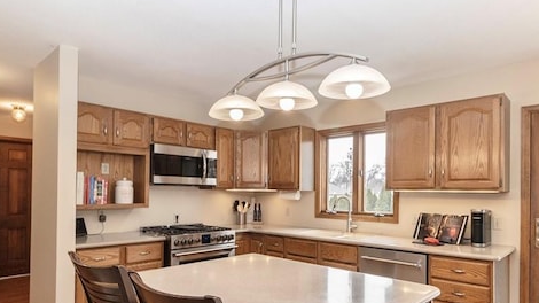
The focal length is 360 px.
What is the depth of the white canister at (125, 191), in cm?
370.3
